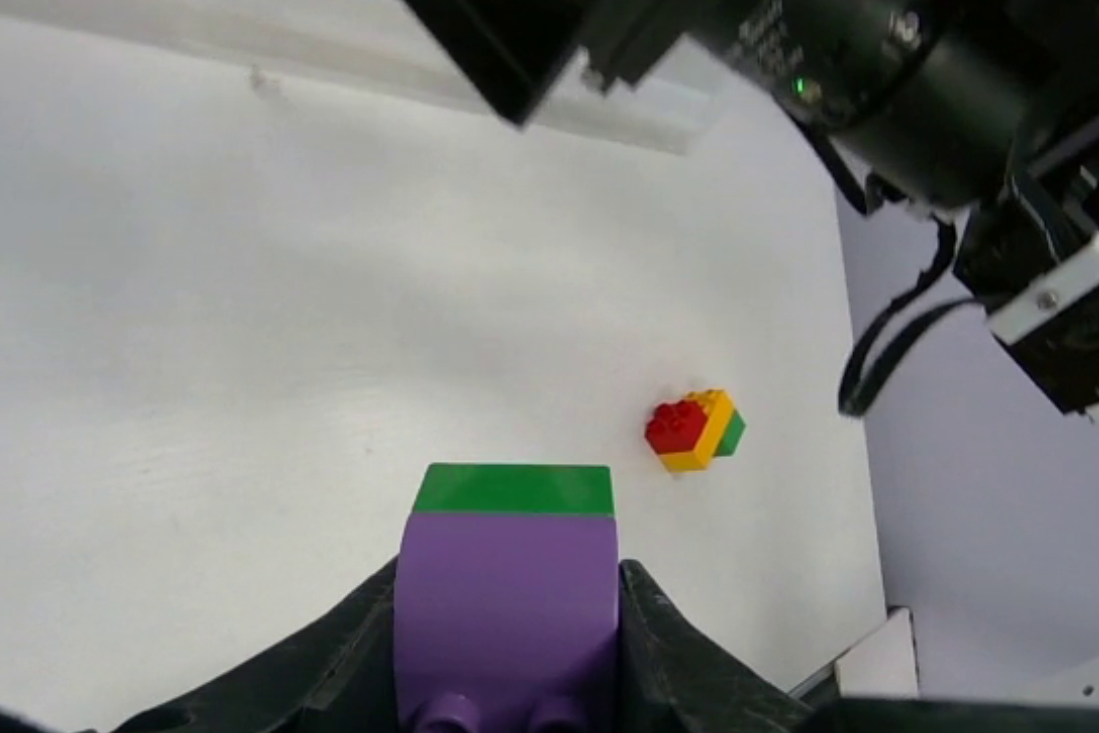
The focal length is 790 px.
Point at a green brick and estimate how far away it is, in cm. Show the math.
Position in the image: (560, 491)
Opposite edges: (421, 487), (611, 491)
Apparent span = sqrt((611 - 421)**2 + (491 - 487)**2) = 190 px
Actual span ~ 3.0 cm
Distance = focal length * actual span / apparent span = 790 * 3.0 / 190 = 12.5 cm
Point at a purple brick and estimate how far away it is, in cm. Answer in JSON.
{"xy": [508, 598], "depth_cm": 10.7}
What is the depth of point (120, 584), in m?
0.31
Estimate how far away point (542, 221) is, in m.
0.49
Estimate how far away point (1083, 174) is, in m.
0.21
